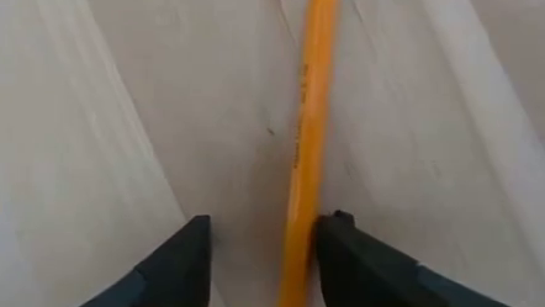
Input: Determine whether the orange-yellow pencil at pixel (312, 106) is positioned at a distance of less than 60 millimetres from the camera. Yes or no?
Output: No
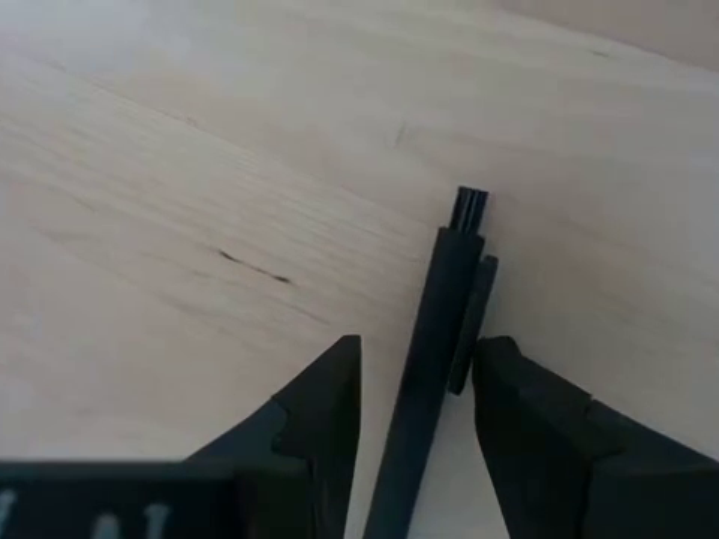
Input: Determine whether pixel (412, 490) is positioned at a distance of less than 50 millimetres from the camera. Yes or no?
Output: No
